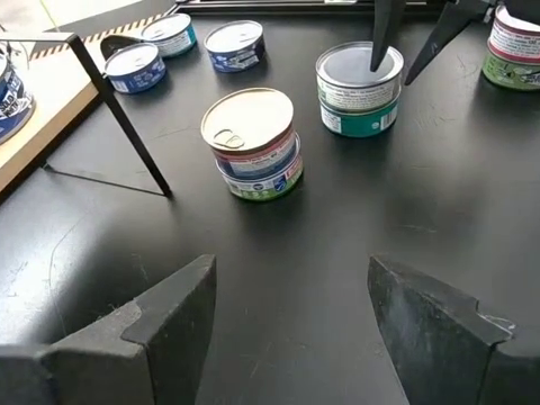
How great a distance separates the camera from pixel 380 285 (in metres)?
0.098

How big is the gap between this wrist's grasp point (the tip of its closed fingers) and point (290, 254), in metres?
0.212

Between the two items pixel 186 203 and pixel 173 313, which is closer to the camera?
pixel 173 313

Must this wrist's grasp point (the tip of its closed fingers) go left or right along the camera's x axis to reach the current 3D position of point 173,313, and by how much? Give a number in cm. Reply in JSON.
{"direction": "left", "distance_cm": 2.6}

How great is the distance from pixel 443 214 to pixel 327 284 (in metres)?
0.119

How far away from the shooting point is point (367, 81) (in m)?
0.351

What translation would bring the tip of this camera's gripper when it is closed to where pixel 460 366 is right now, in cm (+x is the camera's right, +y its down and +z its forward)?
(2.7, 1.0, -4.3)

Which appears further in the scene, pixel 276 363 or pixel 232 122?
pixel 232 122

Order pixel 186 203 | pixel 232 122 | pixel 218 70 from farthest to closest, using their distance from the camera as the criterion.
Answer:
pixel 218 70 > pixel 186 203 > pixel 232 122

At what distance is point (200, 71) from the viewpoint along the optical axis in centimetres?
54.2

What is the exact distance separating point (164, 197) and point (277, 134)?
154 mm

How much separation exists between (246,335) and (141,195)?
8.16 inches

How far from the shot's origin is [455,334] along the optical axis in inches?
2.66

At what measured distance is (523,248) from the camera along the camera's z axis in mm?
285

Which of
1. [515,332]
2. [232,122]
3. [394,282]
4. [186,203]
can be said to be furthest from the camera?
[186,203]

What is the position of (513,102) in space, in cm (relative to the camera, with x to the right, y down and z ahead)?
(25.3, -10.3, 38.3)

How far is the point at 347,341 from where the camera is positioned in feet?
0.870

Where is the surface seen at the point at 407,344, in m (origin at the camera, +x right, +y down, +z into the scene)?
(0.032, 0.033, 0.084)

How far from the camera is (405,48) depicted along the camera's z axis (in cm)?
47.6

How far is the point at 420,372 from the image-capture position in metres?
0.080

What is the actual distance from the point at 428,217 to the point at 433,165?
62mm

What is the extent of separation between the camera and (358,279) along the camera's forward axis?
294 mm

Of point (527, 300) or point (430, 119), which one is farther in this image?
point (430, 119)

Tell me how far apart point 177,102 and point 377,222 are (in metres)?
0.325

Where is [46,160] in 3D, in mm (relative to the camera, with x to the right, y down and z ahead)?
(-301, -57, 480)

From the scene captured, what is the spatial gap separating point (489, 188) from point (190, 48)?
48.2 cm

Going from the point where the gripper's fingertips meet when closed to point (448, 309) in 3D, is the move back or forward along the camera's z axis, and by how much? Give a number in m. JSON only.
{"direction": "back", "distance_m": 0.039}
